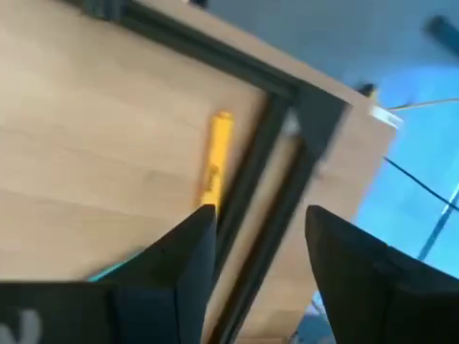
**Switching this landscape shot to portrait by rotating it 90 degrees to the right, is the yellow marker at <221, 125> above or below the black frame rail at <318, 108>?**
above

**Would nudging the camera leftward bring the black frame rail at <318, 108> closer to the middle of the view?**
no

